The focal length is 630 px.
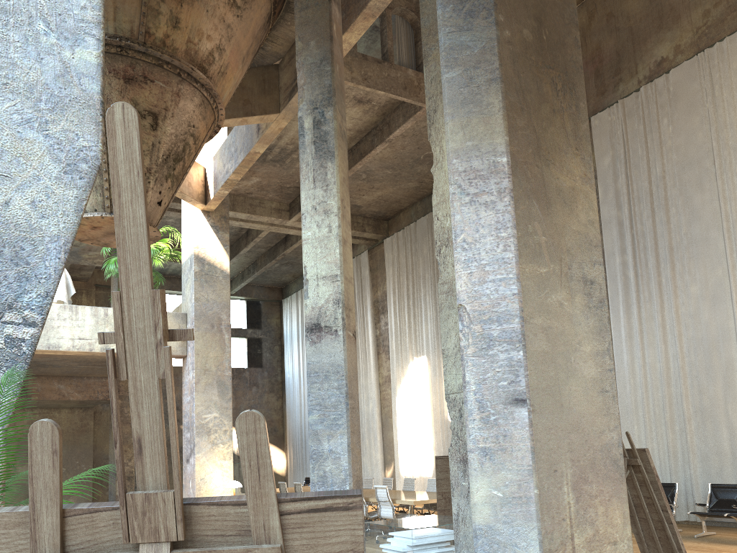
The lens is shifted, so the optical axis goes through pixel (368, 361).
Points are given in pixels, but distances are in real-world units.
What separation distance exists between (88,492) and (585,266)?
23.4 meters

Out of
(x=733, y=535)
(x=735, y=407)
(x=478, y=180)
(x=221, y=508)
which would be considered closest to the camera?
(x=221, y=508)

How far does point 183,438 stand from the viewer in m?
10.4

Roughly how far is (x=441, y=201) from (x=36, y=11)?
280 centimetres

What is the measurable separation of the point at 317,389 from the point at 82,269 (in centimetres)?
2150

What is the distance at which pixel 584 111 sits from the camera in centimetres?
488

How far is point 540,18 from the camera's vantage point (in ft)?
15.7

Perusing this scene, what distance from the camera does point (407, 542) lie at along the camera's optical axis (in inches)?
982

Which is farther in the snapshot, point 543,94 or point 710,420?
point 710,420

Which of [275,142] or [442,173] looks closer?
[442,173]

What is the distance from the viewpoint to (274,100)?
7.65 metres

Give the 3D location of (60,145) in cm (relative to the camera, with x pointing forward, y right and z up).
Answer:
(268, -130, 92)

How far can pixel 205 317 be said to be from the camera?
10182 mm

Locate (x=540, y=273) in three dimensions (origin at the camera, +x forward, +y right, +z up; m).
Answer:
(4.37, 1.19, 0.61)

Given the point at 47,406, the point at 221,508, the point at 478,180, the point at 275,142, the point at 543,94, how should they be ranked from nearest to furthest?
the point at 221,508
the point at 478,180
the point at 543,94
the point at 275,142
the point at 47,406

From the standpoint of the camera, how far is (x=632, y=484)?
5.00 m

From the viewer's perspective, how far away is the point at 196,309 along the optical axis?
33.2 feet

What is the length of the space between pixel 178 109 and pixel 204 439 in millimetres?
5658

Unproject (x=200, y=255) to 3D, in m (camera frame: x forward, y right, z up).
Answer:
(10.30, -2.74, 1.74)

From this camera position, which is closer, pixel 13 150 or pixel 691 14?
pixel 13 150

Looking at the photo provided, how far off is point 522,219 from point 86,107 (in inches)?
110

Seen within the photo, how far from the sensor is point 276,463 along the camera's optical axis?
28.1m

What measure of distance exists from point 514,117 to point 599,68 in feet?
37.4
